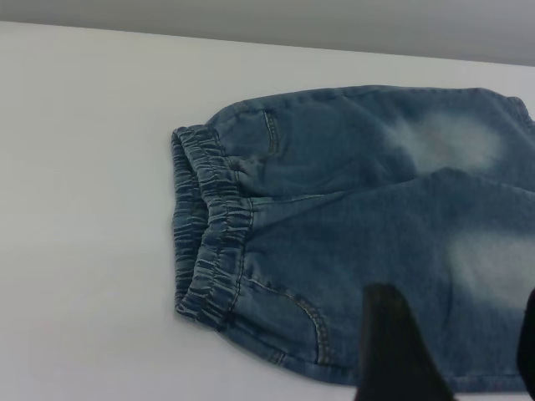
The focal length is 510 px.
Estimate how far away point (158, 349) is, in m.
0.426
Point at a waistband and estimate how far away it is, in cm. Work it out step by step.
Location: (212, 217)
Opposite edges: (173, 228), (249, 226)
Apparent size = sqrt((249 - 173)^2 + (228 - 226)^2) = 76 px
Physical size: about 7.2 cm
Depth = focal length * physical size / apparent size = 510 * 7.2 / 76 = 48.3 cm
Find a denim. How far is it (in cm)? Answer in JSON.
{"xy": [320, 194], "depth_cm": 53.5}
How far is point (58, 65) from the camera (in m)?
0.606
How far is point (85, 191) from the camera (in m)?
0.505
